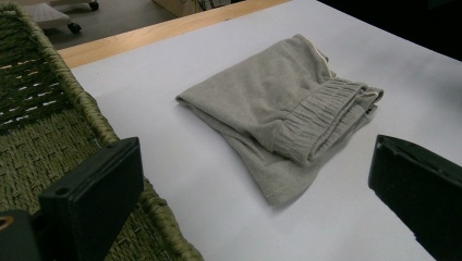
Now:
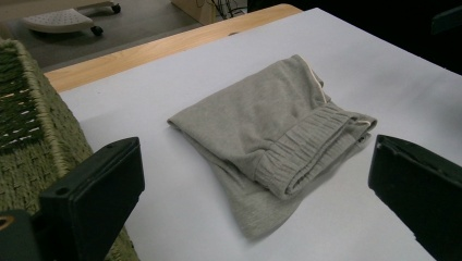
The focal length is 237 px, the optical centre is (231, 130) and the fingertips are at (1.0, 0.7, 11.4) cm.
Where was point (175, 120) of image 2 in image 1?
[185, 96]
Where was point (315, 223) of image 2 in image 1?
[336, 189]
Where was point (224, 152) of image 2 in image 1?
[242, 123]
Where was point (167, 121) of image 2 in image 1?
[176, 98]
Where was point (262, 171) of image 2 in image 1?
[281, 139]
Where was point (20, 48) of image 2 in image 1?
[21, 11]
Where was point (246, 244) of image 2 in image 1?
[273, 211]
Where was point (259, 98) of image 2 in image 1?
[267, 75]
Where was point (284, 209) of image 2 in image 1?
[306, 176]
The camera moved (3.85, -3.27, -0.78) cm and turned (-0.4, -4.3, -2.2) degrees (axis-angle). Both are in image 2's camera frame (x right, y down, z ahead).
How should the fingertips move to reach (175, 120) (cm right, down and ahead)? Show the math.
Same point in image 1: (185, 96)
Lens distortion: small
With the camera's turn undone = (185, 96) rotated by (0.4, 4.3, 2.2) degrees = (205, 93)
Parallax in x = 205 - 175 = 30 px
Pixels from centre = 205 - 231 = -26 px
Depth = (focal length · move right - pixels from centre · move ahead) / parallax = (237 · 3.85 - (-26) · (-0.78)) / 30 = (912.45 - 20.28) / 30 = 892.17 / 30 = 29.7 cm
Right of the camera = (x - centre x) · depth / focal length = (175 - 231) · 29.7 / 237 = -7.0 cm
Down from the camera = (y - centre y) · depth / focal length = (120 - 130) · 29.7 / 237 = -1.3 cm
Offset = (right, down, depth) - fingertips = (-7.0, -1.3, 29.7) - (1.0, 0.7, 11.4) = (-8.0, -2.0, 18.3) cm
Between the fingers? no
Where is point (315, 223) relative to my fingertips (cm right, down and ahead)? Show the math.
Same point in image 1: (336, 189)
Lens distortion: small
With the camera's turn undone = (336, 189) rotated by (0.4, 4.3, 2.2) degrees = (355, 194)
Parallax in x = 355 - 315 = 40 px
Pixels from centre = 355 - 231 = 124 px
Depth = (focal length · move right - pixels from centre · move ahead) / parallax = (237 · 3.85 - 124 · (-0.78)) / 40 = (912.45 - (-96.72)) / 40 = 1009.17 / 40 = 25.2 cm
Right of the camera = (x - centre x) · depth / focal length = (315 - 231) · 25.2 / 237 = 8.9 cm
Down from the camera = (y - centre y) · depth / focal length = (223 - 130) · 25.2 / 237 = 9.9 cm
Offset = (right, down, depth) - fingertips = (8.9, 9.9, 25.2) - (1.0, 0.7, 11.4) = (7.9, 9.2, 13.8) cm
Between the fingers? no
